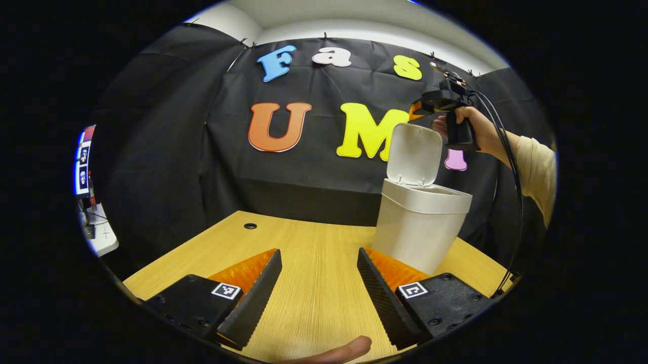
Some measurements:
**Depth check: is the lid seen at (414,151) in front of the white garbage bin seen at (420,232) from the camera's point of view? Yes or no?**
No.

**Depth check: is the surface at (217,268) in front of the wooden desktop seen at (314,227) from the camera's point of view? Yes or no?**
Yes.

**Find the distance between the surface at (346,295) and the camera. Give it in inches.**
It's roughly 10.0 inches from the lens.

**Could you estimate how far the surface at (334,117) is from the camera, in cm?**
The depth is 64.4 centimeters.

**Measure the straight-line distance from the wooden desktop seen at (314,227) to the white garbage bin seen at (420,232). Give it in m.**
My estimate is 0.426 meters.

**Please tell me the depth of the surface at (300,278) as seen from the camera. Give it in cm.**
Close to 30.2 centimeters.

